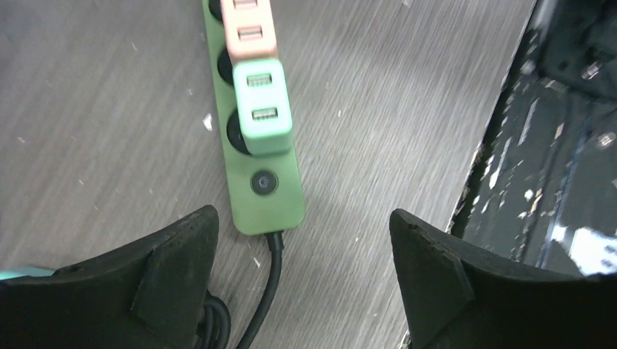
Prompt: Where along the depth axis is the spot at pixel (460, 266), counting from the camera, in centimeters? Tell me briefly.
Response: The spot at pixel (460, 266) is at a depth of 8.1 cm.

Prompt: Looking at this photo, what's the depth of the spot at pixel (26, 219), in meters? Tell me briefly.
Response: The distance between the lens and the spot at pixel (26, 219) is 0.213 m.

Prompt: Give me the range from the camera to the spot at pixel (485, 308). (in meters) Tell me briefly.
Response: Relative to the camera, the spot at pixel (485, 308) sits at a depth of 0.069 m.

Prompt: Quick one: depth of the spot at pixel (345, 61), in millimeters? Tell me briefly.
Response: The depth of the spot at pixel (345, 61) is 242 mm.

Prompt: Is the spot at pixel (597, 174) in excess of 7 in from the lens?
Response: Yes

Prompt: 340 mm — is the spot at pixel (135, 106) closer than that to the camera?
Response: Yes

